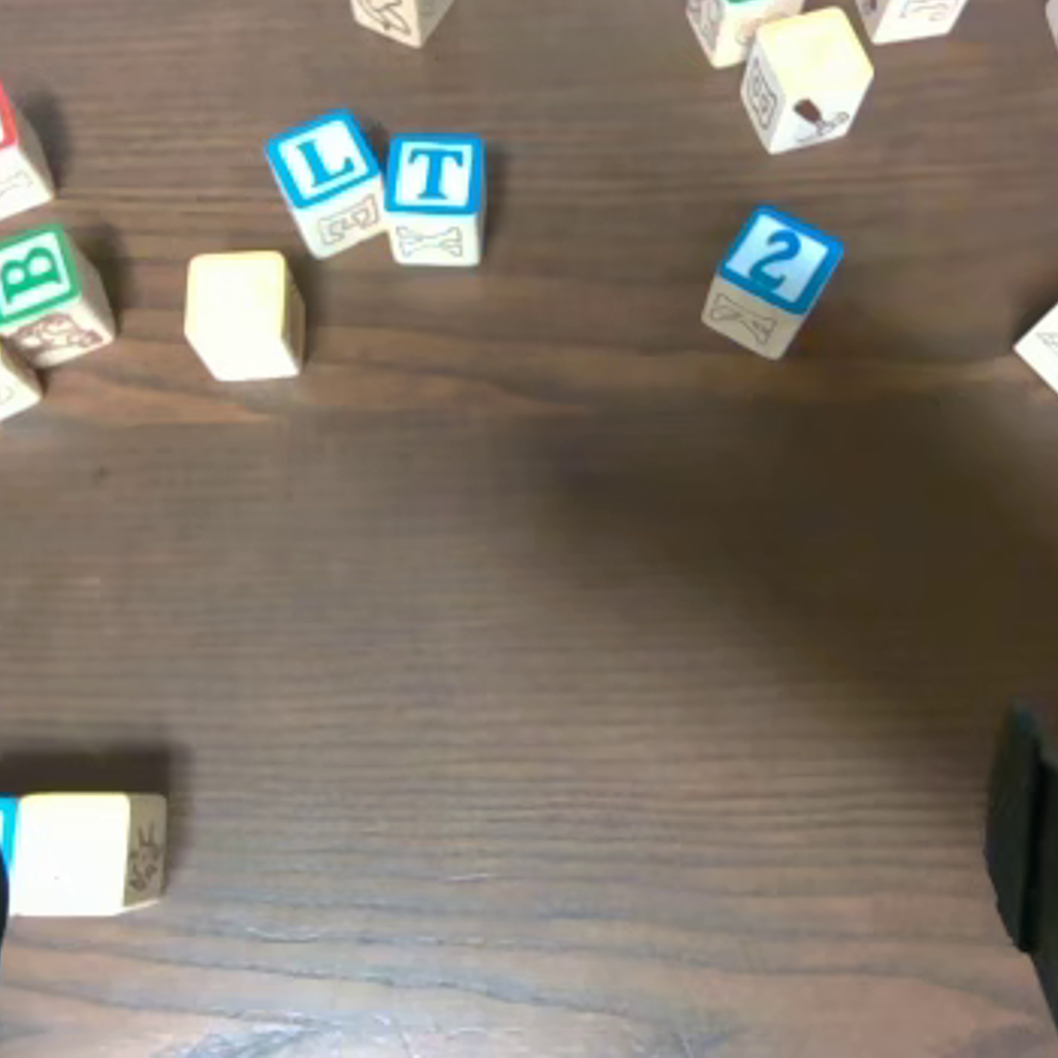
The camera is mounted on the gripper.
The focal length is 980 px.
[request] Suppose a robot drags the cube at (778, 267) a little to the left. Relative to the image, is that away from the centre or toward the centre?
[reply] Toward the centre
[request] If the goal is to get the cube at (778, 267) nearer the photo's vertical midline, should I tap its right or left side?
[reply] Right
